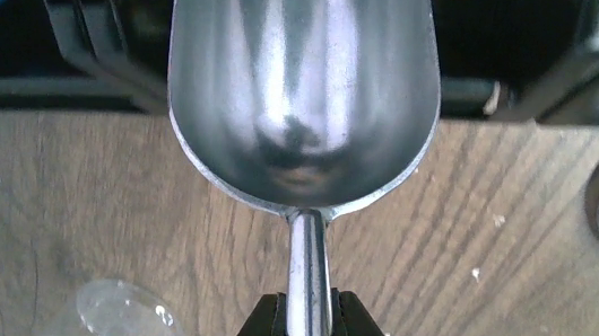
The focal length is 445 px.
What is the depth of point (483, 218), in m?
0.205
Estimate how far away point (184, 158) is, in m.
0.222
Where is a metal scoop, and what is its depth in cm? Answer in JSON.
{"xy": [303, 51], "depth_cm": 10.4}
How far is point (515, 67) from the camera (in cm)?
12.7
